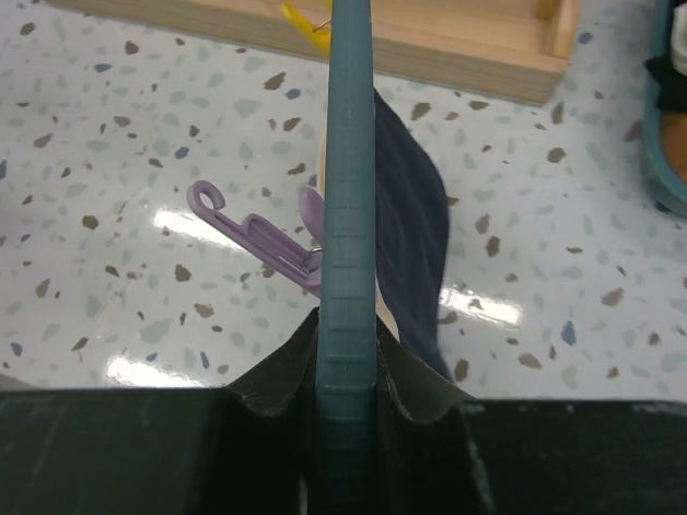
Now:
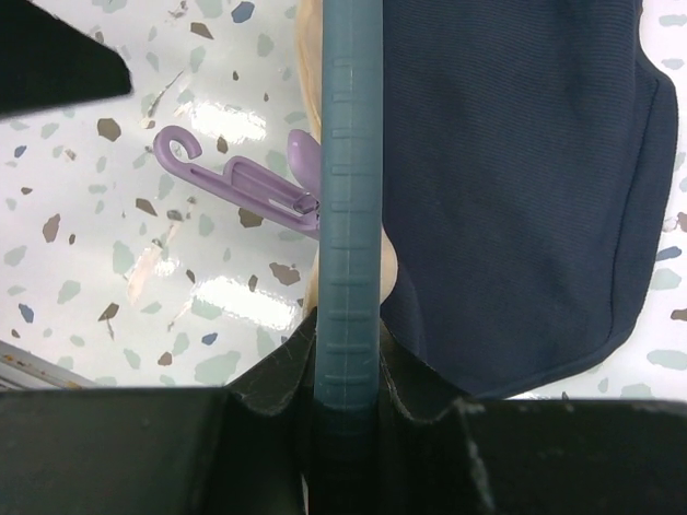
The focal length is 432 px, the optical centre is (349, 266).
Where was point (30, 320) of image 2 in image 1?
[18, 354]
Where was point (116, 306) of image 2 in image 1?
[86, 339]
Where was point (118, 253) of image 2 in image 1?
[90, 303]
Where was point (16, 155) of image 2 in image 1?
[22, 241]
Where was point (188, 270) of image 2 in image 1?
[139, 312]
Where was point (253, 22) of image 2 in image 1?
[188, 159]
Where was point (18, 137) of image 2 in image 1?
[25, 229]
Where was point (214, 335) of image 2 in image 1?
[155, 355]
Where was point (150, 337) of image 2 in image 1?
[109, 359]
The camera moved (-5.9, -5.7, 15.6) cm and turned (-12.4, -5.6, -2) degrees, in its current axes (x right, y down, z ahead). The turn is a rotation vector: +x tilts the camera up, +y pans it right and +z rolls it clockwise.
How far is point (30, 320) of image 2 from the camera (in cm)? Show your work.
Same point in image 1: (18, 354)
Lens distortion: small
Corrected for the turn = (18, 354) rotated by (12.4, 5.6, 2) degrees = (84, 247)
Parallax in y = 247 − 320 = -73 px
Pixels from centre = 247 − 266 = -19 px
Depth = (focal length × move down − pixels from centre × move ahead) ÷ parallax = (432 × (-5.7) − (-19) × 15.6) ÷ (-73) = (-2462.4 − (-296.4)) ÷ (-73) = -2166 ÷ (-73) = 29.7 cm
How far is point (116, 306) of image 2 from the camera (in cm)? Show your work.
Same point in image 1: (86, 339)
Lens distortion: small
Corrected for the turn = (86, 339) rotated by (12.4, 5.6, 2) degrees = (143, 236)
Parallax in y = 236 − 306 = -70 px
Pixels from centre = 236 − 266 = -30 px
Depth = (focal length × move down − pixels from centre × move ahead) ÷ parallax = (432 × (-5.7) − (-30) × 15.6) ÷ (-70) = (-2462.4 − (-468)) ÷ (-70) = -1994.4 ÷ (-70) = 28.5 cm
